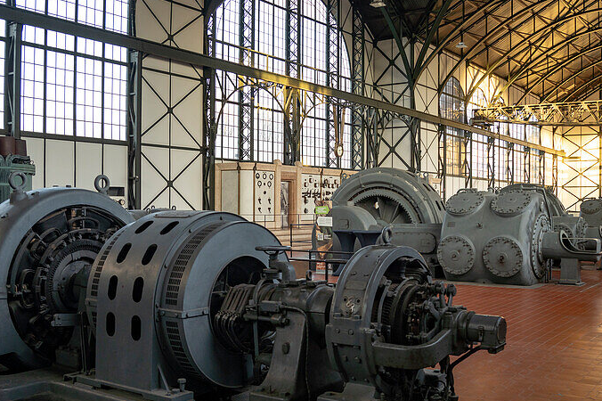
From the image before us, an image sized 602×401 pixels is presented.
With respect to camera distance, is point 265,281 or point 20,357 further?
point 20,357

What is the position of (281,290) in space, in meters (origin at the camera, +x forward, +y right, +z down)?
(4.34, -0.12, 0.60)

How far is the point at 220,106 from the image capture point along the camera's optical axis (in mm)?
22329

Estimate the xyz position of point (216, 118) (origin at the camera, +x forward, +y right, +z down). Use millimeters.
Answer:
(22123, -2815, -2756)

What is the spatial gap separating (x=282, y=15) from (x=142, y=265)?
21590 millimetres

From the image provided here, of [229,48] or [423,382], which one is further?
[229,48]

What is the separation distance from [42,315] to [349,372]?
9.74 ft

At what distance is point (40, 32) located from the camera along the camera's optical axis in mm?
17419

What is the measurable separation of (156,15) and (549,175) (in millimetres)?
38088

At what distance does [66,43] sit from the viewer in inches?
710

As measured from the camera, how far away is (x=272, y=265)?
4710 millimetres

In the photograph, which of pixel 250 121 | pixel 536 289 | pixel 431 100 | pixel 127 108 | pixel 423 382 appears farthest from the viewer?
pixel 431 100

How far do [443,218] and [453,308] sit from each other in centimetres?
983

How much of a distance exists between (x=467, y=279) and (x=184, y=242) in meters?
9.31

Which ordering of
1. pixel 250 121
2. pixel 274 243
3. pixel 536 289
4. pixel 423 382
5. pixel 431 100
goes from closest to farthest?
pixel 423 382 < pixel 274 243 < pixel 536 289 < pixel 250 121 < pixel 431 100

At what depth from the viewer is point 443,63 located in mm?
34610

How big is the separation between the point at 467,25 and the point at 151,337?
2884 centimetres

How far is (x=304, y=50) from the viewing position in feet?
84.6

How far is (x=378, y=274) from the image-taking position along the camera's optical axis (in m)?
3.88

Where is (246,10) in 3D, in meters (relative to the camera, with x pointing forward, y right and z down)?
(23.32, -1.94, -6.81)

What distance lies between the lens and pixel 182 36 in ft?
69.1

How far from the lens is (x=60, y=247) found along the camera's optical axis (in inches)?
224

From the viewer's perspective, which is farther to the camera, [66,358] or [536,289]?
[536,289]
